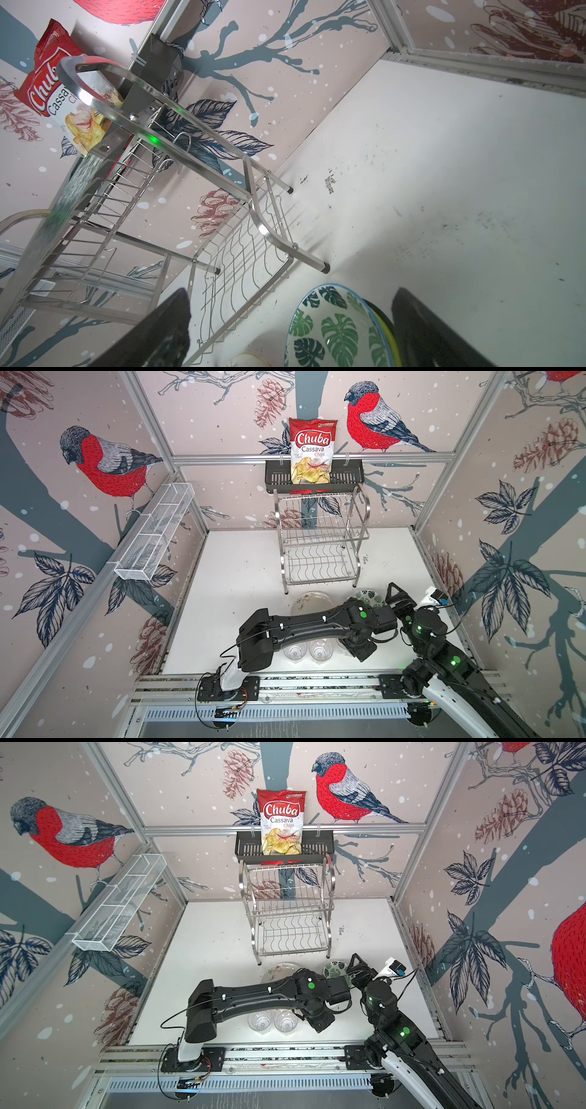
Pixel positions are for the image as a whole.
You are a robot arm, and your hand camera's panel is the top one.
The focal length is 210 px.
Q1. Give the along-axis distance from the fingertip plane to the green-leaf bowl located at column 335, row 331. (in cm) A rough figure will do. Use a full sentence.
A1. To be level with the green-leaf bowl located at column 335, row 331, the gripper must still advance 8 centimeters.

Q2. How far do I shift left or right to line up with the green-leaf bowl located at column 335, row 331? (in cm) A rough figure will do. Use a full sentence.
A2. The arm's lateral step to align the jaws with the green-leaf bowl located at column 335, row 331 is 5 centimeters right.

